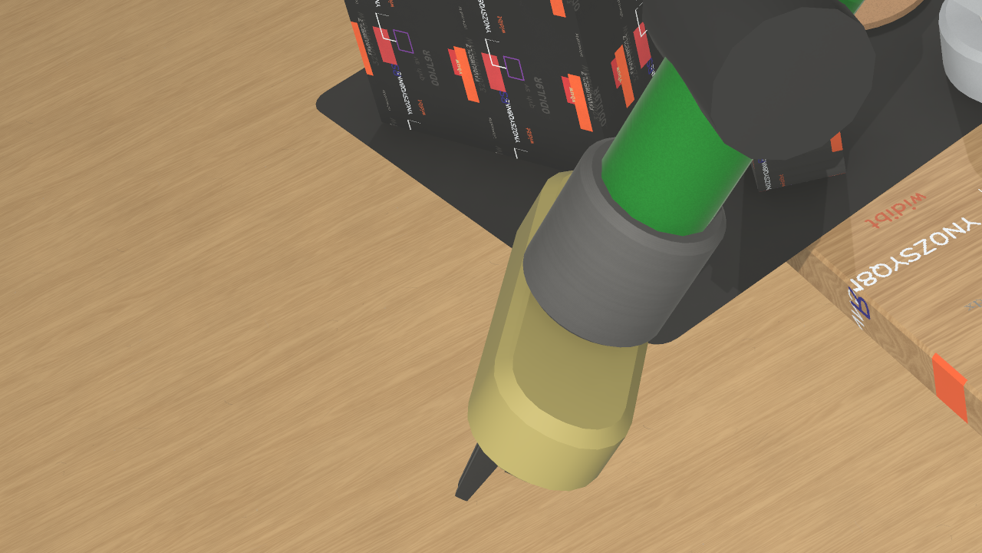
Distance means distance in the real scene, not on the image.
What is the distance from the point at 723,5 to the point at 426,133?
2.067 feet

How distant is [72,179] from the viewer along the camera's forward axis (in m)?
2.623

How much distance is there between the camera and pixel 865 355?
7.058 feet

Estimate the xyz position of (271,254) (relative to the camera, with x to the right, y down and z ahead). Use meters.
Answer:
(-0.228, -0.023, 2.447)

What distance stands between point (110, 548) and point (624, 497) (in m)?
0.482

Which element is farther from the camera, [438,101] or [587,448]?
[438,101]

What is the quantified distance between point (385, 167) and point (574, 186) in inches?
68.61

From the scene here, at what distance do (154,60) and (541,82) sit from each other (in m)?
1.585

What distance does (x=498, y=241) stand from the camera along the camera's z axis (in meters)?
2.384

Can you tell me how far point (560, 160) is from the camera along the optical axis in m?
1.282

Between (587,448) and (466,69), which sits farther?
(466,69)

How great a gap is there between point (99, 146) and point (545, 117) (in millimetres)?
1474

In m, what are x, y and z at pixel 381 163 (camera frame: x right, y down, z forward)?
(-0.117, -0.121, 2.524)

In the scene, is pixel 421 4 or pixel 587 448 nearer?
pixel 587 448

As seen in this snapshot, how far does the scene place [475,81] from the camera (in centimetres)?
127.9

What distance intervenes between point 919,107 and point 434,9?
0.266m

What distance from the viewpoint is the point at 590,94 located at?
1.230 m

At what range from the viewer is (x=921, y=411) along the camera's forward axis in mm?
2084

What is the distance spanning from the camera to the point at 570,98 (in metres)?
1.242

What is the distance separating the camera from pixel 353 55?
2.687 meters

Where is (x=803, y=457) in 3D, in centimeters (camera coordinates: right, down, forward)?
(27.6, 15.9, 207.3)
